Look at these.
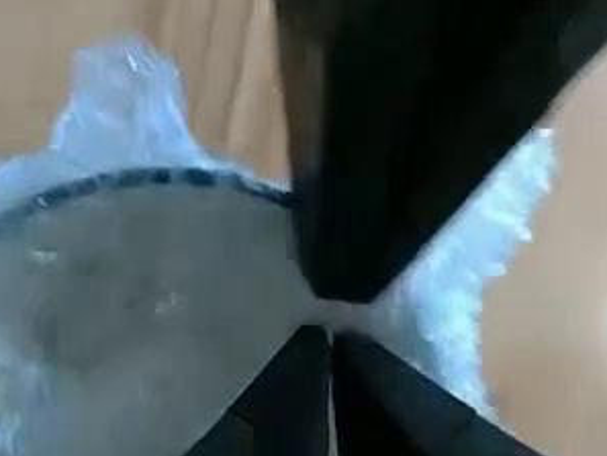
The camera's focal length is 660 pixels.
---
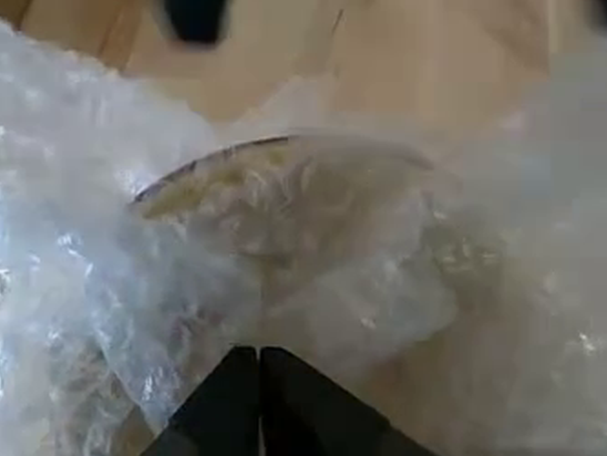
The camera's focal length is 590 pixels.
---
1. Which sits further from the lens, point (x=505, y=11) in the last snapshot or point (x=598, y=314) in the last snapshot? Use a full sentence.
When point (x=598, y=314) in the last snapshot and point (x=505, y=11) in the last snapshot are compared by camera distance, the farther is point (x=505, y=11) in the last snapshot.
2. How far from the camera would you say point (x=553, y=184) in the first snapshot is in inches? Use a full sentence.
The distance between the camera and point (x=553, y=184) in the first snapshot comes out to 7.7 inches.
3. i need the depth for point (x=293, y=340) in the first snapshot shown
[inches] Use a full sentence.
The distance between the lens and point (x=293, y=340) in the first snapshot shown is 3.9 inches.
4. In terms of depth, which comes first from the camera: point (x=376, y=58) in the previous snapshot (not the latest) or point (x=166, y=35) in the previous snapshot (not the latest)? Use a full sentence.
Of the two, point (x=376, y=58) in the previous snapshot (not the latest) and point (x=166, y=35) in the previous snapshot (not the latest), the one nearest the camera is point (x=376, y=58) in the previous snapshot (not the latest).
